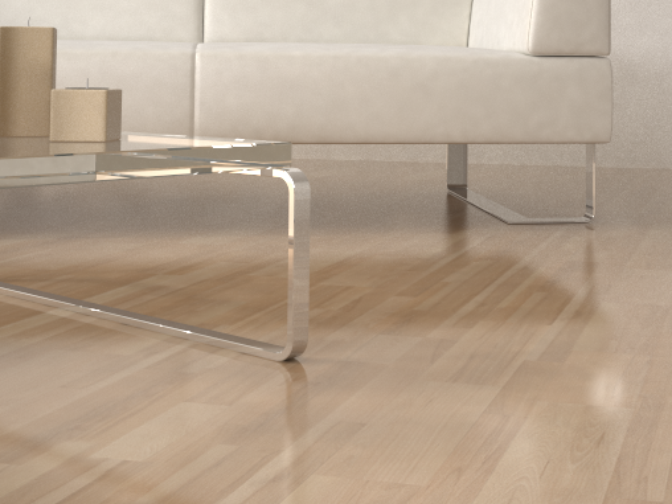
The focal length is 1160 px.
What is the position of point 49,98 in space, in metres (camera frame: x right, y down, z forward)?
(-0.36, -0.19, 1.47)

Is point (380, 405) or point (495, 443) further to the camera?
point (380, 405)

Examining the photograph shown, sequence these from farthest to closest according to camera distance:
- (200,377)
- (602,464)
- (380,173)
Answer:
(380,173) → (200,377) → (602,464)

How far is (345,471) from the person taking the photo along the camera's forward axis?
3.36 feet

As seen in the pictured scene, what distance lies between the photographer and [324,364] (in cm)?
138

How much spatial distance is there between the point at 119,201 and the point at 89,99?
68.3 inches

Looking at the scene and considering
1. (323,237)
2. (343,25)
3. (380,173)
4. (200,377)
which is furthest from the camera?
(380,173)

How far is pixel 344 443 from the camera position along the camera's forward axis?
3.60 ft

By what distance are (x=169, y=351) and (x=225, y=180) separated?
224 cm

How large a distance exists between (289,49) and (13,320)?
962 mm

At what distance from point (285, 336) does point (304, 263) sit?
17 cm

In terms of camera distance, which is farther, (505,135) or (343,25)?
(343,25)

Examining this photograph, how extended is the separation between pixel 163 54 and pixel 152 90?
0.25ft

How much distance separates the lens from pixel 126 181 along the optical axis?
3.62 meters

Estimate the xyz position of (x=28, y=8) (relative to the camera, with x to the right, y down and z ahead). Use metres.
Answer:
(-0.77, -0.60, 2.89)

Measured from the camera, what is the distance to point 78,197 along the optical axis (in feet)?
10.4

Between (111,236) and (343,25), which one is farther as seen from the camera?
(343,25)

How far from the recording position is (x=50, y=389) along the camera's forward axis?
4.24ft

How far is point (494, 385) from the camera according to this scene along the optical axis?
4.20 feet

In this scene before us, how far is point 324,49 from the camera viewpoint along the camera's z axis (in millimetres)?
2398

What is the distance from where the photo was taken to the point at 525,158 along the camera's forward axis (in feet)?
14.1

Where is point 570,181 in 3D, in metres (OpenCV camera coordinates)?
(0.73, -0.21, 3.62)

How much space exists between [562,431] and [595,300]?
0.64 meters
